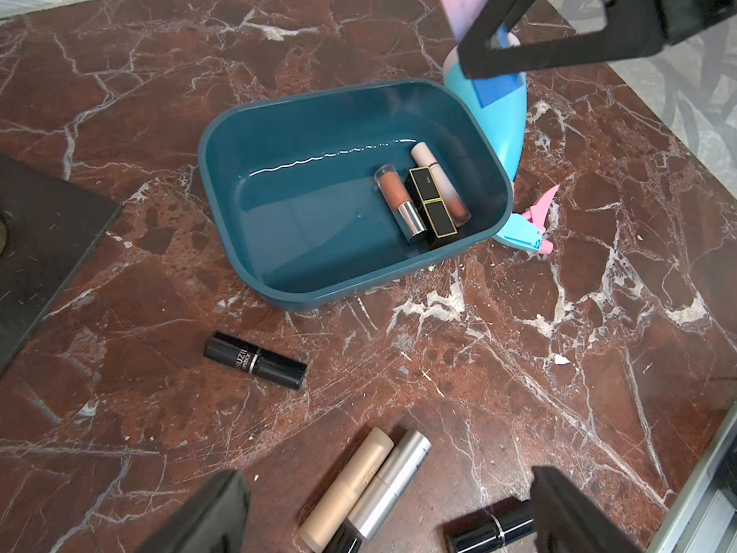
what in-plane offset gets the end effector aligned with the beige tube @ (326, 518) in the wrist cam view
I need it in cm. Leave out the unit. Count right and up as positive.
(-4.1, -15.6)

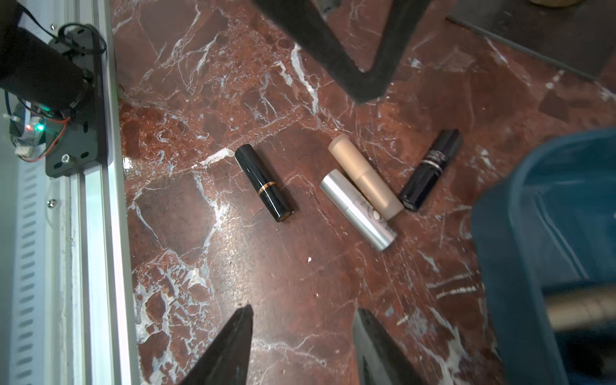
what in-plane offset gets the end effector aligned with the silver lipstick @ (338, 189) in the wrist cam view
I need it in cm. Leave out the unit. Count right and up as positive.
(+3.2, +0.6)

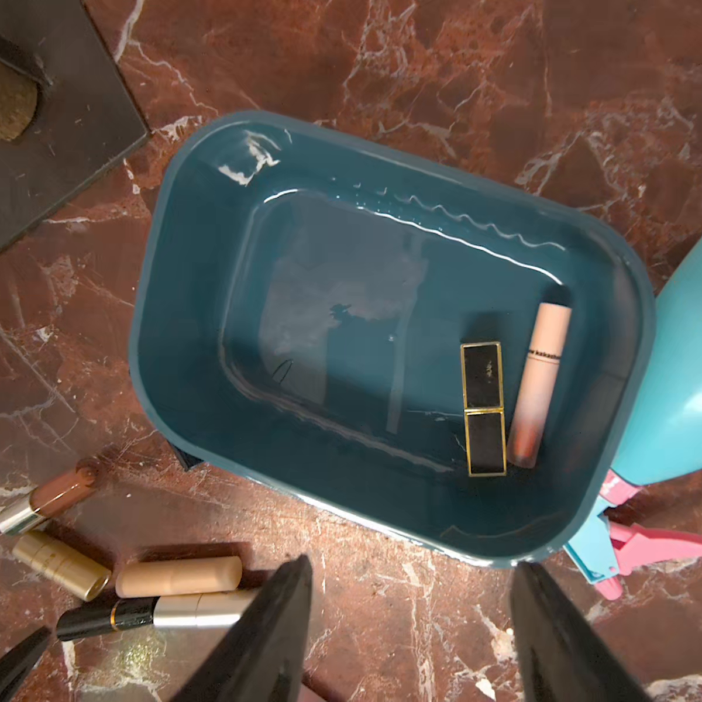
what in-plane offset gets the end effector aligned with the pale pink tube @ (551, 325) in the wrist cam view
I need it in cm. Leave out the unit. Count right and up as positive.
(+8.0, +0.1)

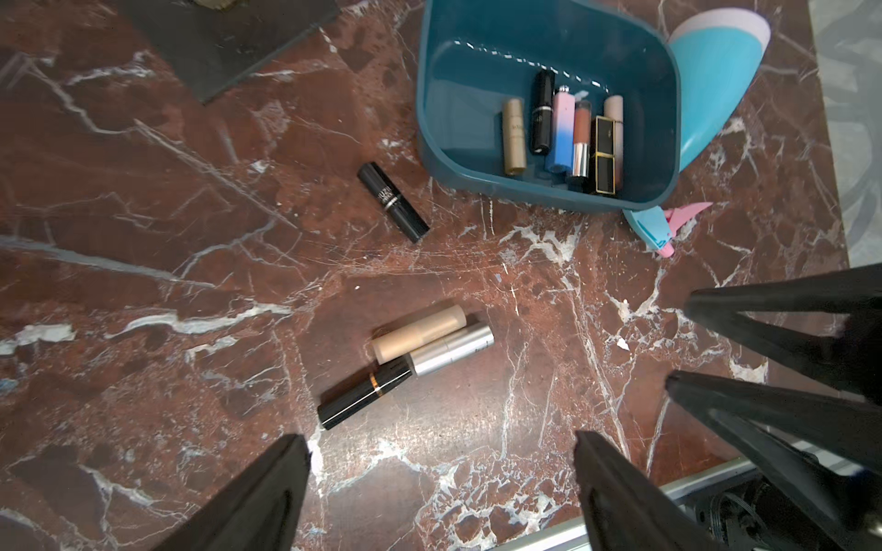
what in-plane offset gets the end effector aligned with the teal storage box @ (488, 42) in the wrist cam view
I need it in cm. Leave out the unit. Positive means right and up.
(+4.9, +14.1)

